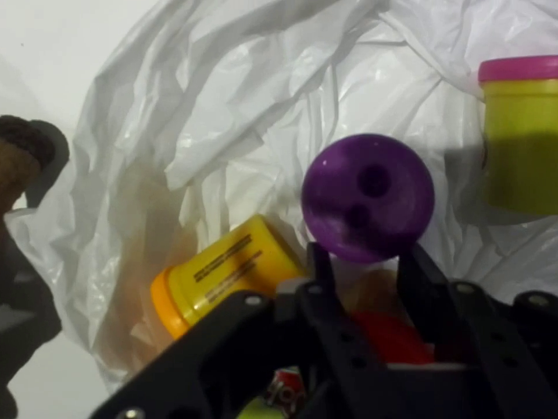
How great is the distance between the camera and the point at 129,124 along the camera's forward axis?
0.542ft

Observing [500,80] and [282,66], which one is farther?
[282,66]

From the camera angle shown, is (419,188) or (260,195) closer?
(419,188)

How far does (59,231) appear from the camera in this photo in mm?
163

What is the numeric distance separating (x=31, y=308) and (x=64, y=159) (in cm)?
8.6

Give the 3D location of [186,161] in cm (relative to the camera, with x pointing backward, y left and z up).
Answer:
(-18.6, 4.0, 2.1)

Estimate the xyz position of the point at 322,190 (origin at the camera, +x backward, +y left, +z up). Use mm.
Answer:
(-151, -16, 7)

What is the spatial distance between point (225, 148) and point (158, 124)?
0.030 meters

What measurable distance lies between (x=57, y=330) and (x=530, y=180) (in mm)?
244

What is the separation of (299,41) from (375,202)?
0.261 ft

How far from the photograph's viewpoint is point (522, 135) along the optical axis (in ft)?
0.499

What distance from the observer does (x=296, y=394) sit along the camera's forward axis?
174 millimetres

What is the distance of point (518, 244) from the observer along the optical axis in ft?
0.619

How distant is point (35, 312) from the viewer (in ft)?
0.785

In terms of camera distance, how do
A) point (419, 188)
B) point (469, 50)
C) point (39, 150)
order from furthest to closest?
point (39, 150)
point (469, 50)
point (419, 188)

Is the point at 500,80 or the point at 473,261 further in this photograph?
the point at 473,261

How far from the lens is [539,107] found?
146 millimetres

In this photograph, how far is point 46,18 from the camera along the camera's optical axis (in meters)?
0.219

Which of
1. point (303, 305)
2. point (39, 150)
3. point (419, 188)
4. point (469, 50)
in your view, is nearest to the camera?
point (303, 305)

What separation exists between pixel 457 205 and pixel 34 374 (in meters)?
0.246

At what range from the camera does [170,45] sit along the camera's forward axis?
162mm

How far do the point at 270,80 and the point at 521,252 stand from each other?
135 mm

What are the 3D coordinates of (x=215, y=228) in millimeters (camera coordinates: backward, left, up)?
(-210, 31, -10)
